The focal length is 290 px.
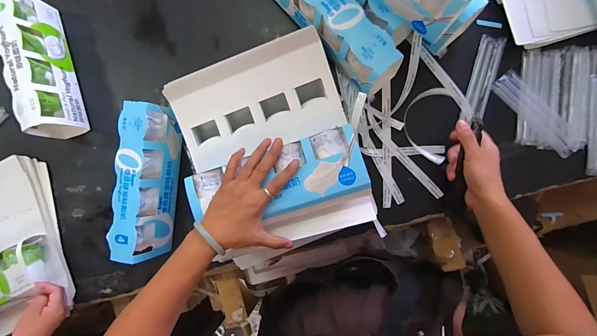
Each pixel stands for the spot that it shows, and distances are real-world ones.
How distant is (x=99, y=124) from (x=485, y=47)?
0.74m

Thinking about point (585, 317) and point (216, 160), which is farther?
point (216, 160)

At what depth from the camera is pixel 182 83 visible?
1.564ft

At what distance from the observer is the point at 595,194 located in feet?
1.80

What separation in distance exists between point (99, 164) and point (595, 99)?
897 mm

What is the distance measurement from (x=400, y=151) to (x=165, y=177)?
425 mm

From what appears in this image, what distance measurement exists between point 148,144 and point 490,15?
0.62 meters

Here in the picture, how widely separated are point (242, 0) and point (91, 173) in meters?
0.47

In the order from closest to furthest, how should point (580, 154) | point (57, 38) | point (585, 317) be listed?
point (585, 317), point (580, 154), point (57, 38)

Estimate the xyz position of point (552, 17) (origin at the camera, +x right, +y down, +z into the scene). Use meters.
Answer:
(0.393, -0.233, 0.443)

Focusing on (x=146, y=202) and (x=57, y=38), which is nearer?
(x=146, y=202)

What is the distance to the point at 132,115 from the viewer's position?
477 millimetres

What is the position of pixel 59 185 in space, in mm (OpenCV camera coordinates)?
(-510, 36, 613)

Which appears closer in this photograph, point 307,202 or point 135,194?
point 307,202

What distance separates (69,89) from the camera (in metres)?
0.57

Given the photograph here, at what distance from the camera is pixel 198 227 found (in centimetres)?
39.8

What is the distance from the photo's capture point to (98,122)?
59.6 centimetres

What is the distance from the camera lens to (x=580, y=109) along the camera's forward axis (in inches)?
17.66

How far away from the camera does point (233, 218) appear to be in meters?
0.40

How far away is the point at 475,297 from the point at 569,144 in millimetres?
952

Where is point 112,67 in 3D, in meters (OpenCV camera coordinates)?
(-0.388, -0.211, 0.598)

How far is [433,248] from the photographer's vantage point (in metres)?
0.54

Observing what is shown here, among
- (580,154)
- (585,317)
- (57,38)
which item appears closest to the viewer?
(585,317)
